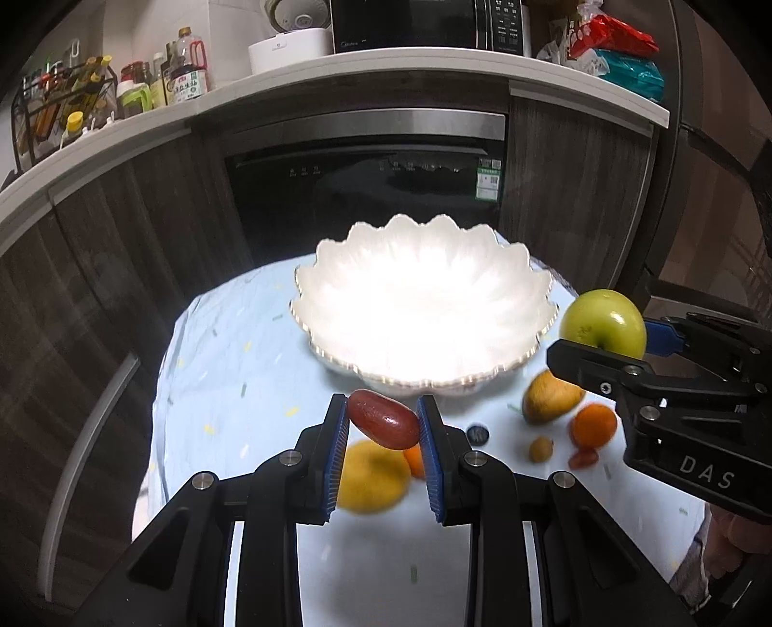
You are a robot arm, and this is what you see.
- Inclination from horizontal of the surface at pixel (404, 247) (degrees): 47
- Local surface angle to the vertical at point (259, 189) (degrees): 1
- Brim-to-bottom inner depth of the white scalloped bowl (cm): 6.2
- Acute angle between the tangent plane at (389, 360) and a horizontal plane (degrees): 5
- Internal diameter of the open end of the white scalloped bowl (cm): 27.1
